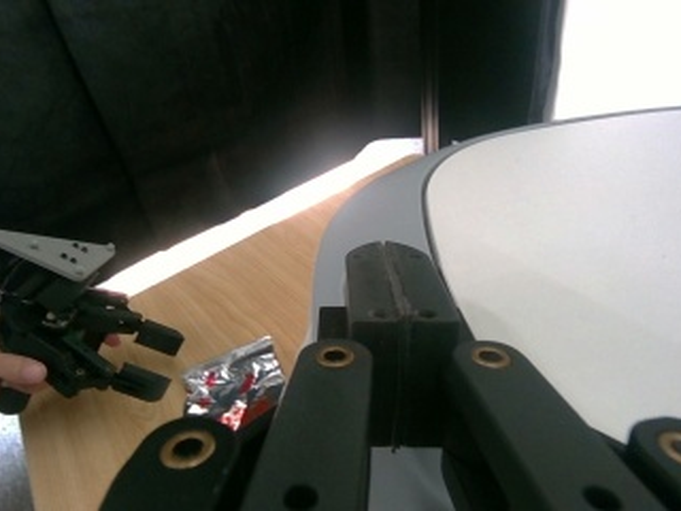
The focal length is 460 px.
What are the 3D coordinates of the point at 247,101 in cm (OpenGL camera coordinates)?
(-27.1, 45.2, -135.5)

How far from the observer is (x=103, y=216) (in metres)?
1.273

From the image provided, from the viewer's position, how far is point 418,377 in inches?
3.17

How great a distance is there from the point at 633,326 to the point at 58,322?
383 mm

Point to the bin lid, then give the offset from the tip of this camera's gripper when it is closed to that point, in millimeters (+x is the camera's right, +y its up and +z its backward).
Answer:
[639, 267], offset (67, 3, -5)

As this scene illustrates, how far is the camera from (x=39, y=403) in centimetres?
43.4

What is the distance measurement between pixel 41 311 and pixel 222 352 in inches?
6.24

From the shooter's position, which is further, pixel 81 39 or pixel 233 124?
pixel 233 124

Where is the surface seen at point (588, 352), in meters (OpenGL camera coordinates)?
(0.055, -0.021, -0.101)

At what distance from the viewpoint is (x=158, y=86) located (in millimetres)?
1197

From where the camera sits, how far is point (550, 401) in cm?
6.1

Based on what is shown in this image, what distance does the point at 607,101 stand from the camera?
1653mm

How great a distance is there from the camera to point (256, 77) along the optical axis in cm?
133.7

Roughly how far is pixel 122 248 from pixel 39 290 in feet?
3.541

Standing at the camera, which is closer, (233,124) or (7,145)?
(7,145)

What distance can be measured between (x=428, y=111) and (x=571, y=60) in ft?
1.948

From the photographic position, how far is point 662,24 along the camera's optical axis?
1410mm

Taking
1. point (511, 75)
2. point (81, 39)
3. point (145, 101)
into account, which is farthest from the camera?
point (511, 75)
